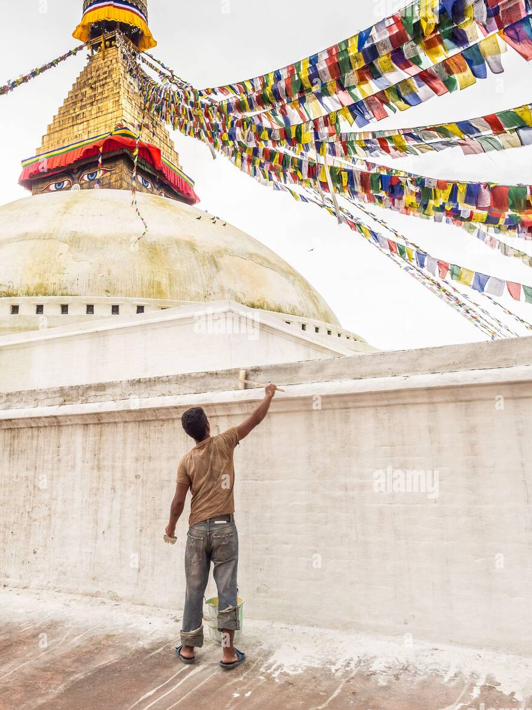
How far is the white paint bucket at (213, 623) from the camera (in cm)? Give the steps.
Opposite edges: (216, 597), (217, 645)
True size ≈ 25.2 cm
Apparent size = √((217 - 216)² + (645 - 597)²) = 48 px
Focal length ≈ 580 px
Depth = focal length · true size / apparent size = 580 · 25.2 / 48 = 304.5 cm
